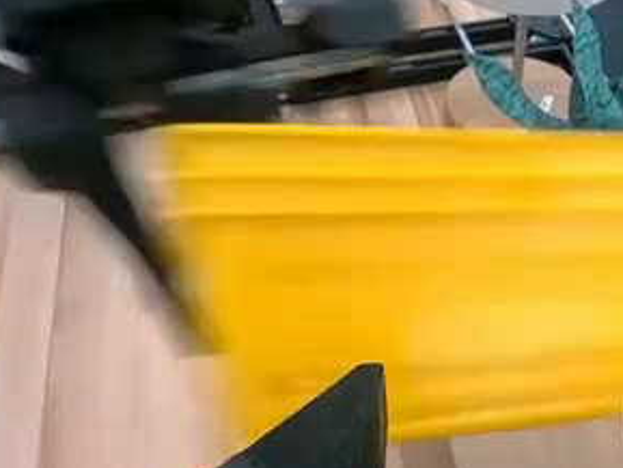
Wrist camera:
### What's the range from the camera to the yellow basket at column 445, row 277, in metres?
0.171 metres.

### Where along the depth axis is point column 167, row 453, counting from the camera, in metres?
0.522 metres.

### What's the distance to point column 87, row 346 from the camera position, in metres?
0.600 metres.

